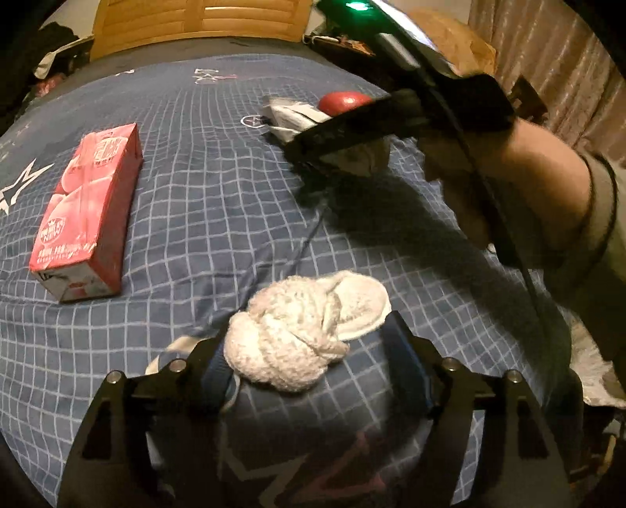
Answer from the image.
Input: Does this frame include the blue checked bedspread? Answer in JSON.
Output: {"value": true}
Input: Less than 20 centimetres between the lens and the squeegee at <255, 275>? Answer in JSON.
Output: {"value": null}
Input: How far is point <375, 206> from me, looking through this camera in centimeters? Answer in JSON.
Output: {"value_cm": 18.7}
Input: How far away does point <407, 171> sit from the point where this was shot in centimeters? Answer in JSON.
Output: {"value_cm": 24.6}
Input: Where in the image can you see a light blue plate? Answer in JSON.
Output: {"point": null}
